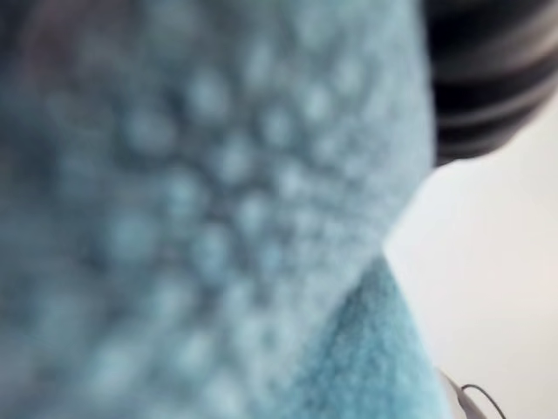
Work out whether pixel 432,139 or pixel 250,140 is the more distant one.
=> pixel 432,139
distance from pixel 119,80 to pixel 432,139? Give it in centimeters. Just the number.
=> 6.2
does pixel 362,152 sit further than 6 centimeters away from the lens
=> nope
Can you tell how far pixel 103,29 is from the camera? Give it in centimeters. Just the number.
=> 2.9
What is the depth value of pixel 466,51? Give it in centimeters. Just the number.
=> 4.7
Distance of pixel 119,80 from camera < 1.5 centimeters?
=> nope
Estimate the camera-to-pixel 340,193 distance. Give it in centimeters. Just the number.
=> 4.6
